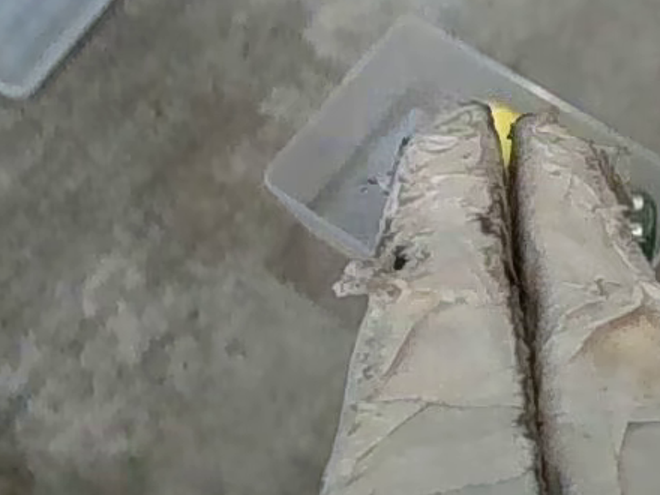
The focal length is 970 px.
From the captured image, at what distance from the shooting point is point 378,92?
80.6 cm

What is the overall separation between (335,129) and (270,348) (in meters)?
0.19

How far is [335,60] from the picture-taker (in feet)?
2.70

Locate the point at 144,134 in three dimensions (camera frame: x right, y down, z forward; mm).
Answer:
(-154, -95, 821)

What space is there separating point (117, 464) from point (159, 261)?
6.17 inches

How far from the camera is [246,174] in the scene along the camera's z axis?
0.79 metres

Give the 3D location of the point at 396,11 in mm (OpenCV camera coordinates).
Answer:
(59, -207, 836)

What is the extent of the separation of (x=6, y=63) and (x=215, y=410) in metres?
0.38

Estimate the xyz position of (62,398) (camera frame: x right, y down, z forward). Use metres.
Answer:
(-0.197, 0.111, 0.742)

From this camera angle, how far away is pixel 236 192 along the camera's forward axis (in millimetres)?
787

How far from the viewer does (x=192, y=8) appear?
866mm

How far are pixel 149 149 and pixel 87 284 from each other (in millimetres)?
123

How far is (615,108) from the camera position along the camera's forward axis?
0.77m

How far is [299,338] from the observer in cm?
73.3

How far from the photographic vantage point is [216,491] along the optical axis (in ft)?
2.29

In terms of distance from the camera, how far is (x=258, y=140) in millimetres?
803
